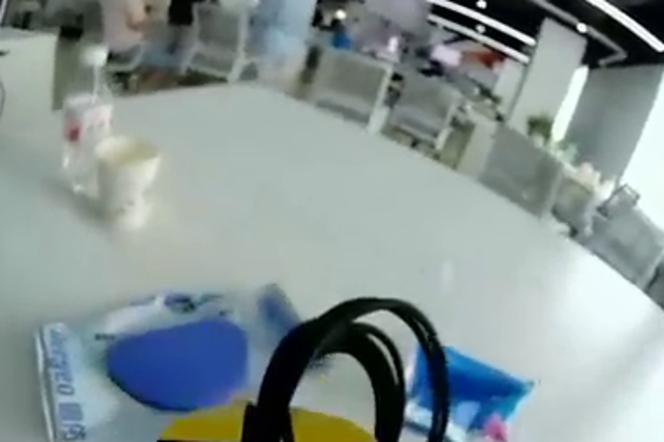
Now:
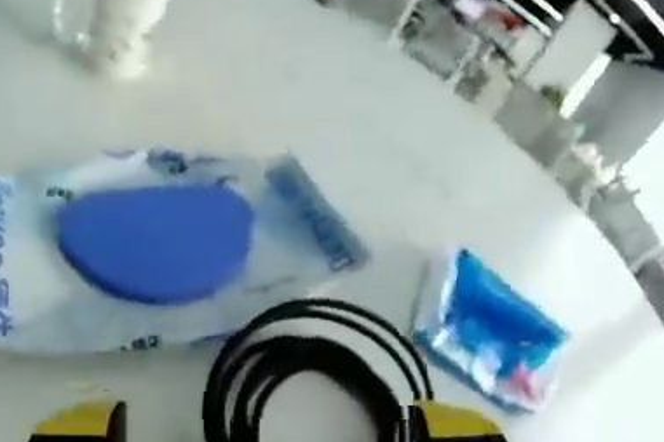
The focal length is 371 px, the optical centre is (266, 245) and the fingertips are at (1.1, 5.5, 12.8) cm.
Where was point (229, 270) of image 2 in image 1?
[234, 384]
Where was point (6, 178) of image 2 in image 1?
[60, 328]
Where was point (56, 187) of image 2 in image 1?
[101, 333]
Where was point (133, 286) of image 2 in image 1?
[167, 400]
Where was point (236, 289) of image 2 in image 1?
[241, 397]
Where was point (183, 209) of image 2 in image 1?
[196, 341]
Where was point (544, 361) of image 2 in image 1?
[513, 409]
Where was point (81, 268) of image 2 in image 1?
[128, 390]
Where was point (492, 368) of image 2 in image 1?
[462, 423]
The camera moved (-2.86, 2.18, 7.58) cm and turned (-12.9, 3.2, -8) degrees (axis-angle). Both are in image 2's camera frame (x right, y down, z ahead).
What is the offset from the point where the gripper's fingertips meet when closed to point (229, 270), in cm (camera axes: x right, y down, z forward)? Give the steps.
Same point in image 1: (234, 384)
Lens distortion: too large to triangulate
Depth by eye ≈ 18.6 cm
Right of the camera = (x − centre x) × depth ÷ focal length = (229 − 266) × 18.6 ÷ 371 = -1.9 cm
Down from the camera = (y − centre y) × depth ÷ focal length = (270 − 245) × 18.6 ÷ 371 = 1.3 cm
From the fingertips = (right, down, depth) − fingertips = (-1.9, 1.3, 18.6) − (1.1, 5.5, 12.8) = (-3.0, -4.2, 5.8) cm
If I closed now, would that point be between the fingertips? no
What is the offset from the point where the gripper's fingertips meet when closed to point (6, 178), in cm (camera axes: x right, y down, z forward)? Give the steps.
Same point in image 1: (60, 328)
Lens distortion: too large to triangulate
Depth by eye ≈ 16.3 cm
Right of the camera ≈ -14.1 cm
Down from the camera ≈ -3.7 cm
From the fingertips = (right, down, depth) − fingertips = (-14.1, -3.7, 16.3) − (1.1, 5.5, 12.8) = (-15.2, -9.2, 3.5) cm
If I closed now, would that point be between the fingertips? no
